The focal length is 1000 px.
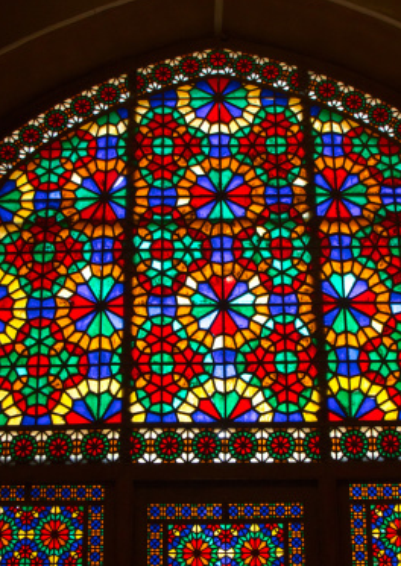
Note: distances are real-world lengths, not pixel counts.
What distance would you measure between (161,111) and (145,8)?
1.95ft

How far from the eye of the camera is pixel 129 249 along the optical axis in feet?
17.7

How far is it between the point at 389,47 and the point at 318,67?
0.48m

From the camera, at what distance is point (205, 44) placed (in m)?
5.85

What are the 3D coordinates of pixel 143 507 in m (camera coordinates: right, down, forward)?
(-0.28, 1.12, 4.95)

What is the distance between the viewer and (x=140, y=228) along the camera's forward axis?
5.46 meters

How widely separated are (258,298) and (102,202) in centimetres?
103

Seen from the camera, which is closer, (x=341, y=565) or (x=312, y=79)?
(x=341, y=565)

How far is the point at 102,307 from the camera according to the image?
17.3 feet

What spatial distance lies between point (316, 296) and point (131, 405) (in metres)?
1.14

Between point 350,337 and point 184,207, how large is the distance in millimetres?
1160

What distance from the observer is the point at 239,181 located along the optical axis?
18.3 ft

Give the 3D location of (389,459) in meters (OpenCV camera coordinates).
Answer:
(0.95, 0.89, 4.97)

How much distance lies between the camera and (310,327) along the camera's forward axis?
17.1 ft

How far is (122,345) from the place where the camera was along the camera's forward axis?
5169mm

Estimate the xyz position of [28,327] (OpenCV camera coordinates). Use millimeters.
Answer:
(-907, 233, 5266)

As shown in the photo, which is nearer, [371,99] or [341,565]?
[341,565]

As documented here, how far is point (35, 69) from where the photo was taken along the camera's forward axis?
5.57 meters

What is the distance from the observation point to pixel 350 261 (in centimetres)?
539

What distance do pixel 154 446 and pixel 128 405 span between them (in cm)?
25
